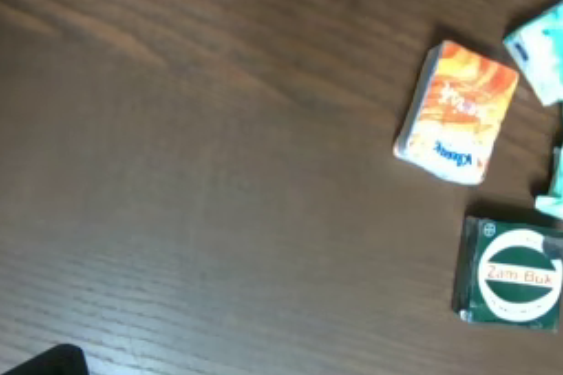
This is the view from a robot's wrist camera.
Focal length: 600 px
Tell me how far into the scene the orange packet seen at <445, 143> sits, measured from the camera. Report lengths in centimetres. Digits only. 34.9
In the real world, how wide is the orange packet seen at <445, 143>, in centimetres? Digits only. 5.5
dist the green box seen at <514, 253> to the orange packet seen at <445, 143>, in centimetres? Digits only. 8.0
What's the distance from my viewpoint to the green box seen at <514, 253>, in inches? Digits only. 14.1
